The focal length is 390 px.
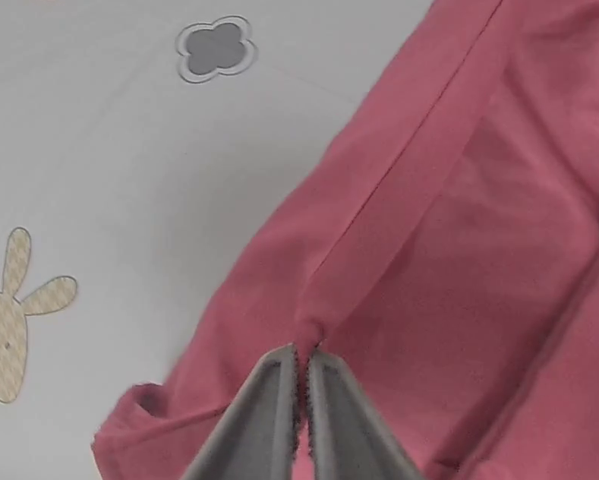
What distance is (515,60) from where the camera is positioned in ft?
0.512

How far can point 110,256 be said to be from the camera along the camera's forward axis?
173 millimetres

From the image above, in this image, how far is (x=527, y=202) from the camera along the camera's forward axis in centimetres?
14.1

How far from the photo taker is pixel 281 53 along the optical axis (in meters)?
0.186

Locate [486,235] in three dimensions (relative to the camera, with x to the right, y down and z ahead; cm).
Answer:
(7.0, 0.0, 14.1)

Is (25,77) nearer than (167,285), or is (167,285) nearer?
(167,285)

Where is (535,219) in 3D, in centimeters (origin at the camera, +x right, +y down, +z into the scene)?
(9.0, -0.5, 13.9)

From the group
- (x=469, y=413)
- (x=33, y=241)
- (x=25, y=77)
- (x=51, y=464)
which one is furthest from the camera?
(x=25, y=77)

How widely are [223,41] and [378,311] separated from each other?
0.514 ft

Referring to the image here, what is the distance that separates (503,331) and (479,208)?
46 millimetres

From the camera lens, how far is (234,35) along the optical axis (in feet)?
0.629

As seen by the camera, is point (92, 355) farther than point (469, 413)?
Yes

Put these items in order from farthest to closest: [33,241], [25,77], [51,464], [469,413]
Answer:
[25,77] → [33,241] → [51,464] → [469,413]

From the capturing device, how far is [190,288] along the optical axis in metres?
0.166

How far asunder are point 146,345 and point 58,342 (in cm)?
4.6

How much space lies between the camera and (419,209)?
5.45 inches

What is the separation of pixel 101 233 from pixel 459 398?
0.541 ft

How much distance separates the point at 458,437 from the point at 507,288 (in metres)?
0.054

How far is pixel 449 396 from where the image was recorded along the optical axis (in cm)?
13.0

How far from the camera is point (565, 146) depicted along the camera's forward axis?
151 mm

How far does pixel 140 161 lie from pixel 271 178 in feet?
0.220

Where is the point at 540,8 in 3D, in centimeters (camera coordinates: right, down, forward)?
(12.5, -11.2, 15.9)

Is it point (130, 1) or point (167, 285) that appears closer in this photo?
point (167, 285)
